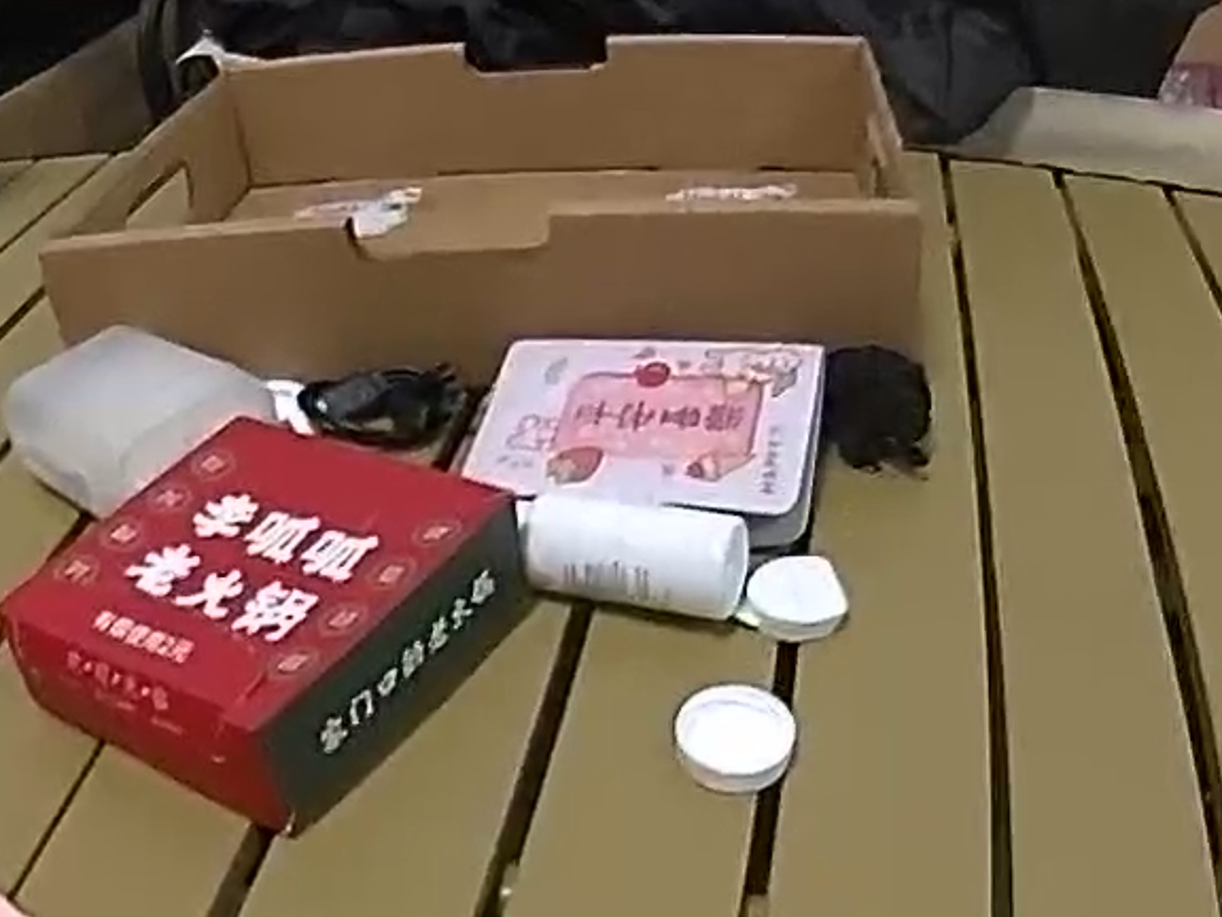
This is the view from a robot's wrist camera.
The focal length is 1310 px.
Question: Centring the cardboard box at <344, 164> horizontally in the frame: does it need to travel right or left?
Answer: Right.

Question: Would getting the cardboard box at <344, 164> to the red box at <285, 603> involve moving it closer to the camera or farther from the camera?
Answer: Closer.

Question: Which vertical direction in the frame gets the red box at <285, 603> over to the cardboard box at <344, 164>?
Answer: Up.

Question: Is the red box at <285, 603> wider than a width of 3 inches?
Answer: Yes.

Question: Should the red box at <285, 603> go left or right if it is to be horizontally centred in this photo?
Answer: Right.

